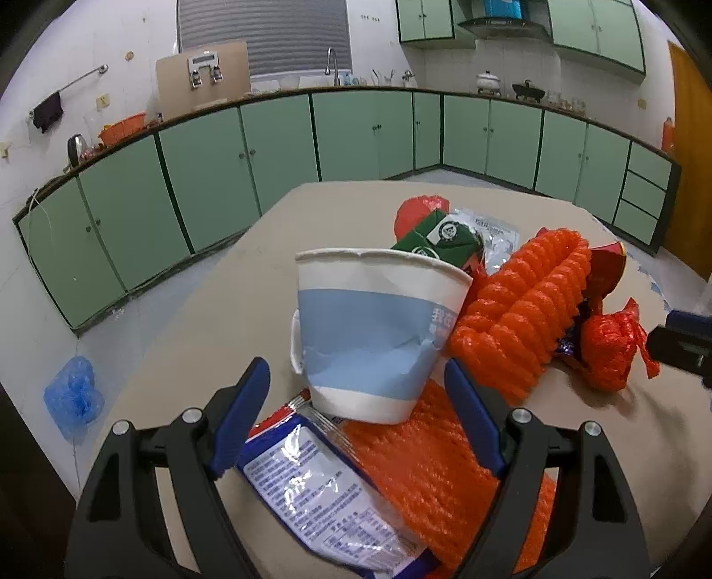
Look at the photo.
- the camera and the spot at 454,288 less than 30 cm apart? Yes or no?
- yes
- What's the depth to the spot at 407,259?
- approx. 11.1 cm
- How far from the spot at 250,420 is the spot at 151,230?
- approx. 142.9 cm
